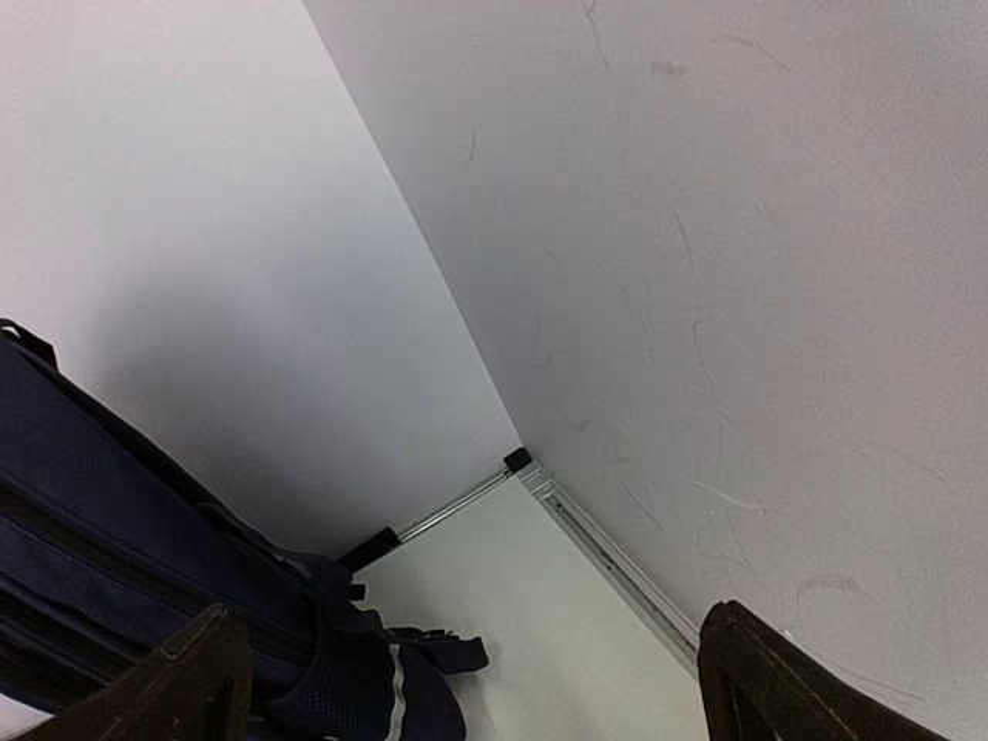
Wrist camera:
1. How far is it, along the gripper's heading, from the fingertips to the bag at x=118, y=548? Reply in plain English.
0.071 meters in the pointing direction.
2. On which side, left or right, of the fingers is the bag? Reply in plain English.
Should be left.
